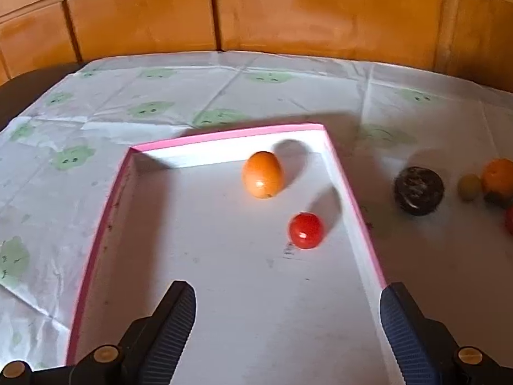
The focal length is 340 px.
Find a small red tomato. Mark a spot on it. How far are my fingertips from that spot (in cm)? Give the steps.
Where the fingertips would meet: at (286, 284), depth ≈ 13.1 cm
Small red tomato: at (306, 228), depth ≈ 22.7 cm
Forward = object depth - fingertip depth = 22.7 - 13.1 = 9.6 cm
Right of the fingertips ≈ 1.3 cm
Down from the fingertips ≈ -1.3 cm
Distance = √(forward² + right² + down²) = √(9.6² + 1.3² + (-1.3)²) = 9.8 cm
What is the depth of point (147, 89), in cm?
44.8
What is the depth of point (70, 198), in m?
0.293
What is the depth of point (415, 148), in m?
0.329
